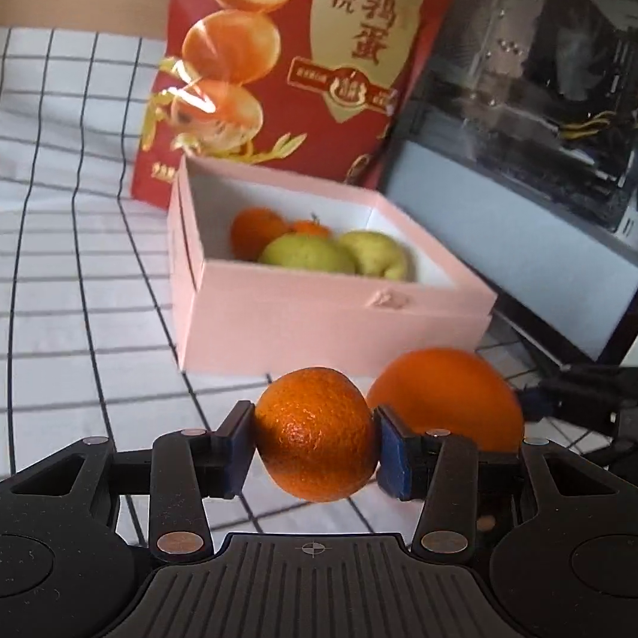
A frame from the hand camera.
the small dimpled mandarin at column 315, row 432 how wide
roughly 1.4 inches
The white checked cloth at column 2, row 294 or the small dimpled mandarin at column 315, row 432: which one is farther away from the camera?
the white checked cloth
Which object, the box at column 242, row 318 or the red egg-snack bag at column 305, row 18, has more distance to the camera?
the red egg-snack bag
